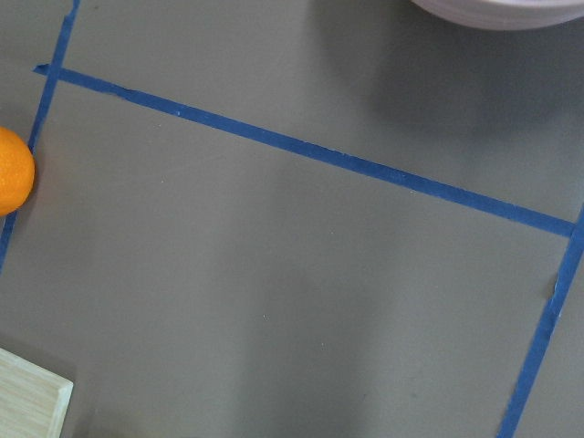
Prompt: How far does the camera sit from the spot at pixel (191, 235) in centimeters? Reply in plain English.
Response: Roughly 31.8 cm.

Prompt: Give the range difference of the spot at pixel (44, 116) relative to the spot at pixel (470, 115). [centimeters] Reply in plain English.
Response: It's 6.0 cm farther away.

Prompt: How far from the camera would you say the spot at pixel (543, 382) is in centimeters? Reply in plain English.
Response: Maybe 27.4 cm.

